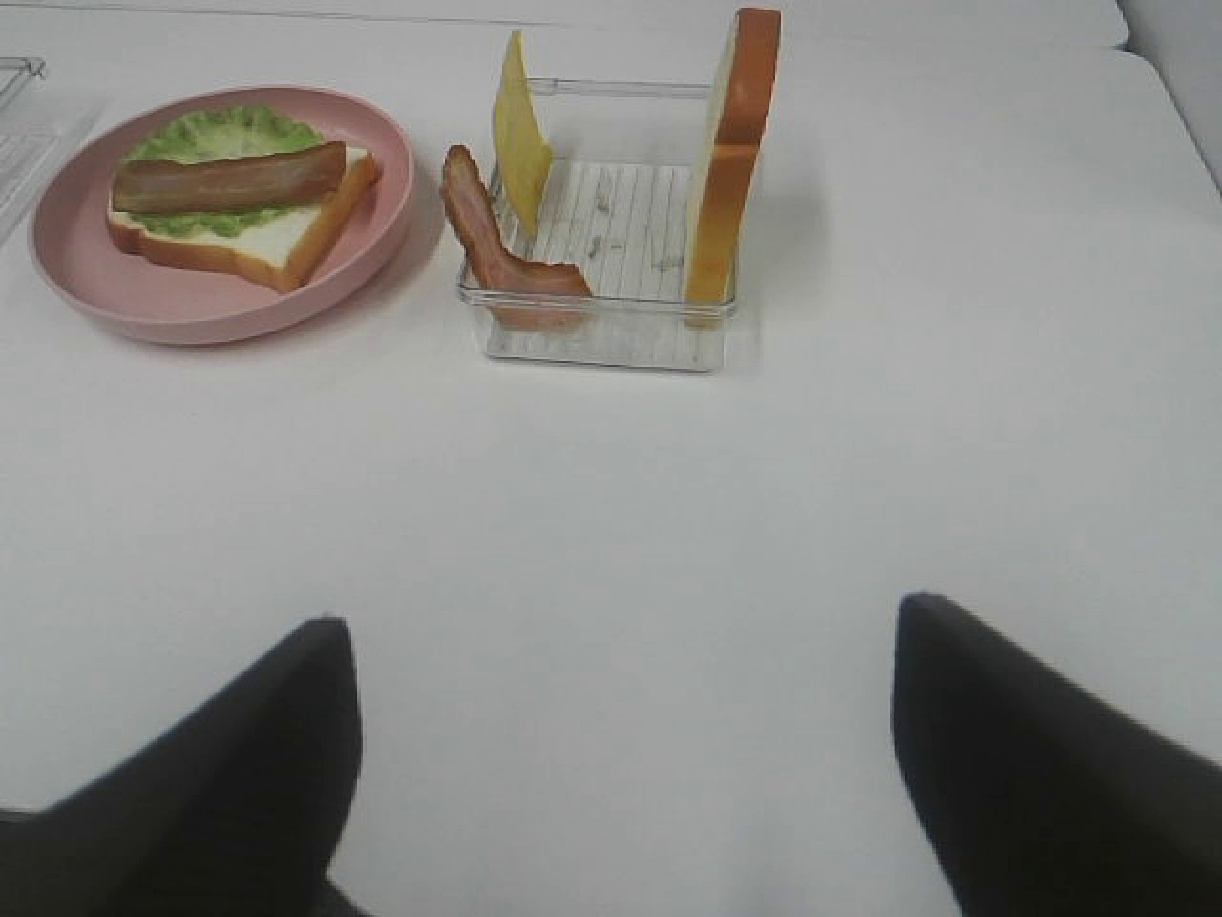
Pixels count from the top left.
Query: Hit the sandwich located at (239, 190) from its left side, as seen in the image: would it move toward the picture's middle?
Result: Yes.
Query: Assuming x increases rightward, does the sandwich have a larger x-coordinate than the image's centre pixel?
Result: No.
